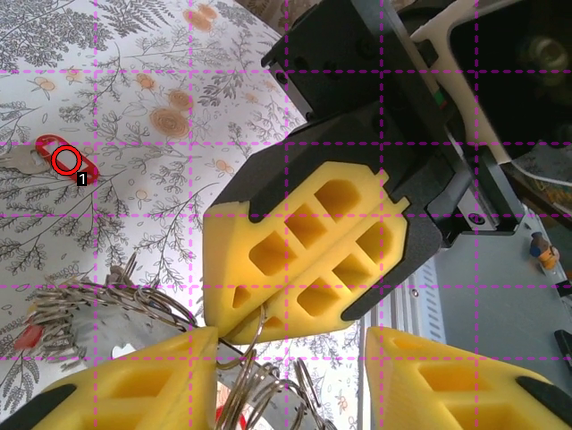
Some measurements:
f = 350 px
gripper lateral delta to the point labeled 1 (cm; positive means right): -17.4
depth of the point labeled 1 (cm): 26.6
